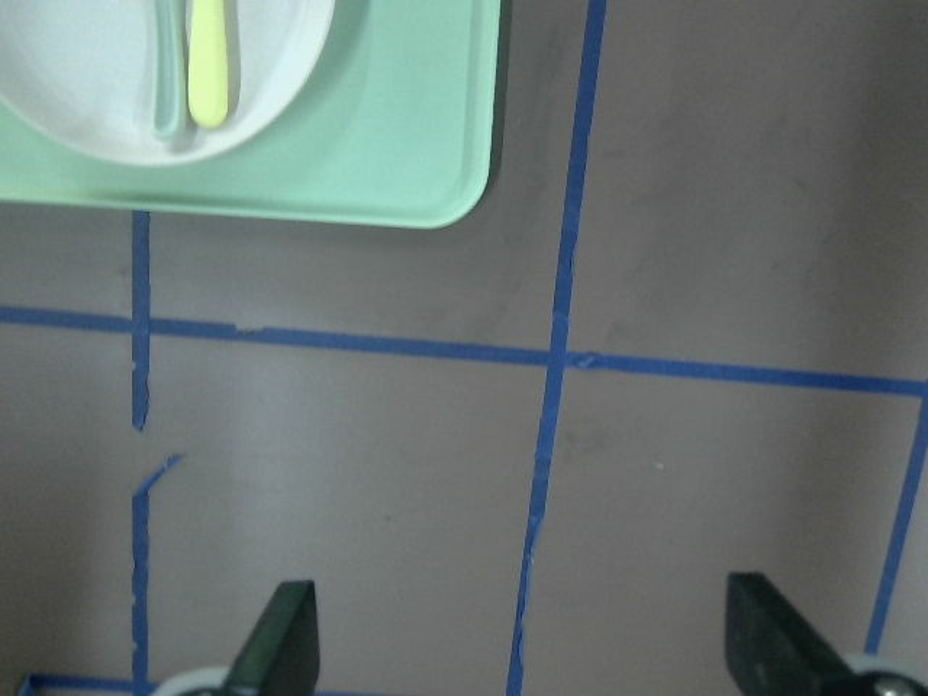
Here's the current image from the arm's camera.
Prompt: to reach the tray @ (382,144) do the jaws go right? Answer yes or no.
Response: no

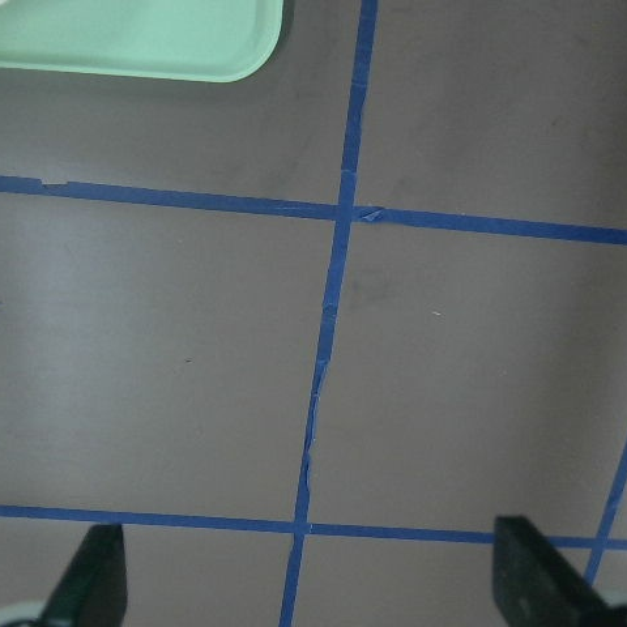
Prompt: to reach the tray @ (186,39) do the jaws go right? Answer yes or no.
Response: no

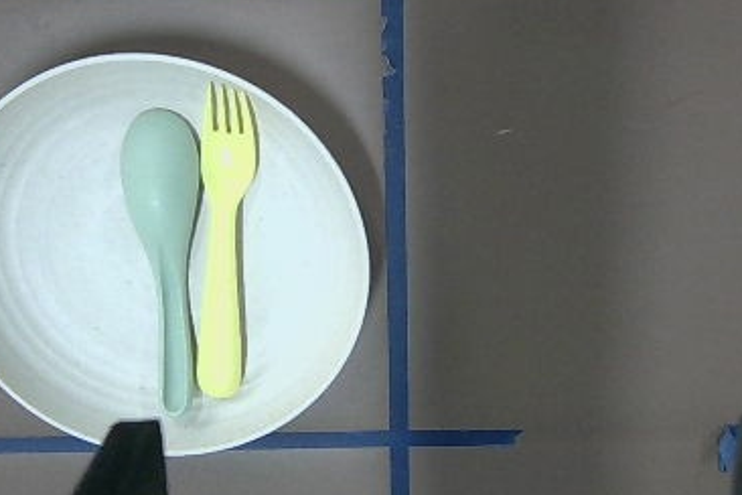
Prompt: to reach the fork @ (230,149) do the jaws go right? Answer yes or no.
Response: no

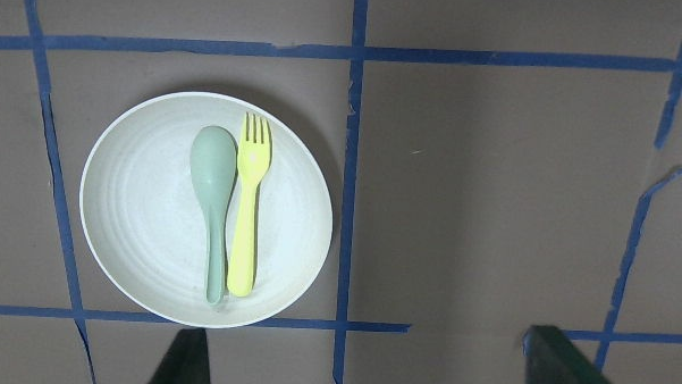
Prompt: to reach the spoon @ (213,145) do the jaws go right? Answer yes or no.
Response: no

